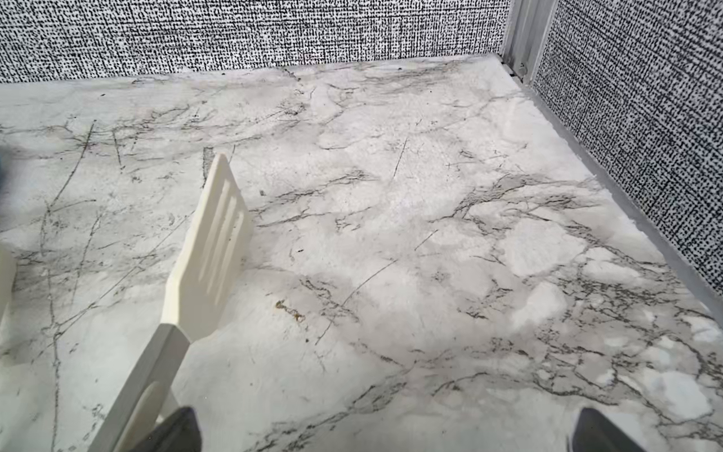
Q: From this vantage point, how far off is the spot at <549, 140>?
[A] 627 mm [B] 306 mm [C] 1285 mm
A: [B]
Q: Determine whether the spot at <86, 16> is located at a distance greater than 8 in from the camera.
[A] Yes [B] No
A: [A]
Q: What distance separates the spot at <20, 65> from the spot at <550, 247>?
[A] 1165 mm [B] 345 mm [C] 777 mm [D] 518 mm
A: [D]
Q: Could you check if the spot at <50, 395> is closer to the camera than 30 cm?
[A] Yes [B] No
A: [A]
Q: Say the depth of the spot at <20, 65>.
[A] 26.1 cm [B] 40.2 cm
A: [B]
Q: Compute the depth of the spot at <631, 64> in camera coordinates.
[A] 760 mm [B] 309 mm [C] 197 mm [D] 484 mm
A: [B]
